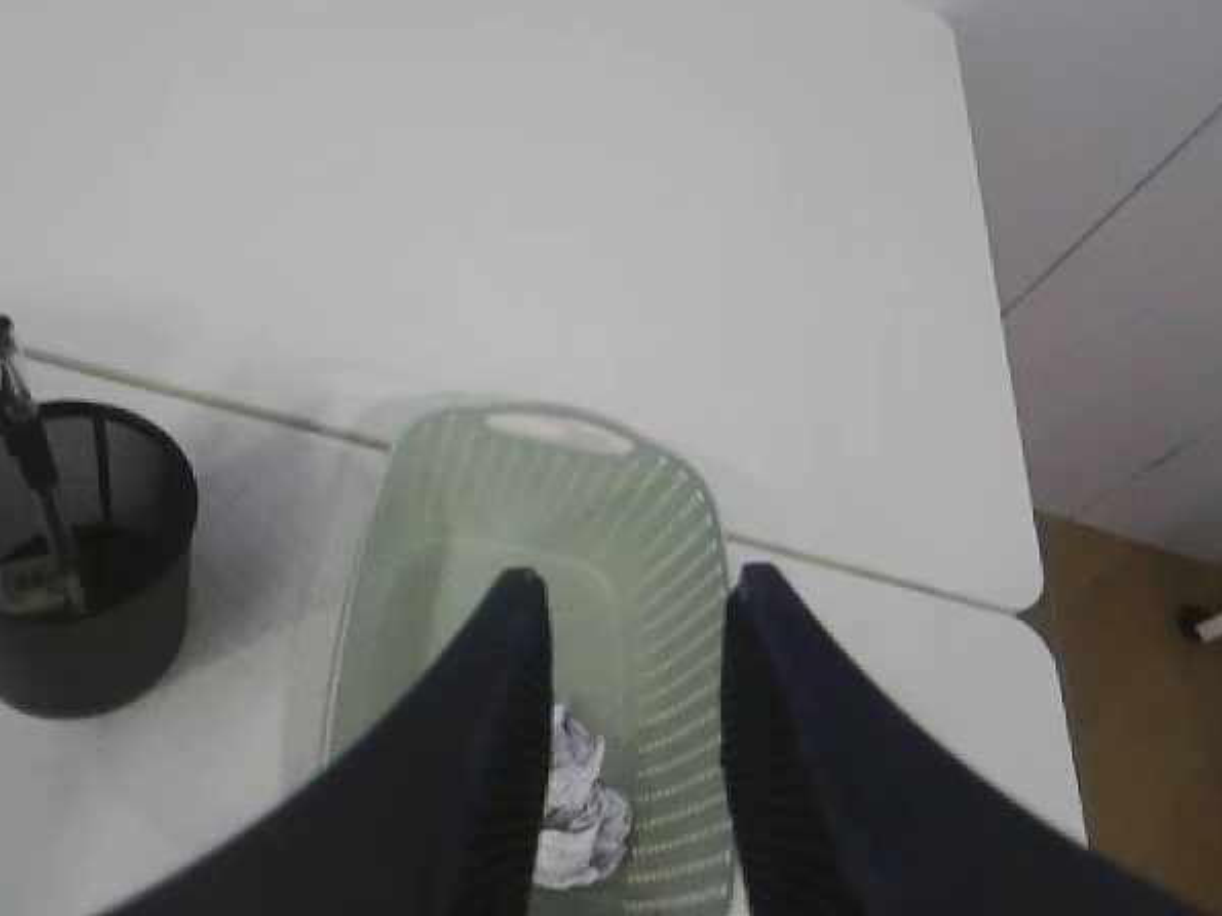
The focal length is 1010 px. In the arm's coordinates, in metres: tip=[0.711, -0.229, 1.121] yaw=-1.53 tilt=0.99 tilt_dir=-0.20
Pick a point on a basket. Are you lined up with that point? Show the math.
Basket: at (670, 547)
Spot straight below the gripper: (321, 867)
Offset right in the picture ≈ 0.137 m
Offset up in the picture ≈ 0.133 m
Picture right, in the arm's axes = (cos(yaw), sin(yaw)) = (cos(-1.53), sin(-1.53)) = (0.041, -0.999)
Picture up, in the arm's axes = (-sin(yaw), cos(yaw)) = (0.999, 0.041)
Move = offset right × picture right + offset up × picture up = 0.137 × (0.041, -0.999) + 0.133 × (0.999, 0.041) = (0.138, -0.131) m
New position = tip + move = (0.711, -0.229) + (0.138, -0.131) = (0.849, -0.360) m
Distance to move = √(0.138² + (-0.131)²) = 0.190 m
Lined up (within 0.02 m)? 0.190 ≥ 0.02, so no
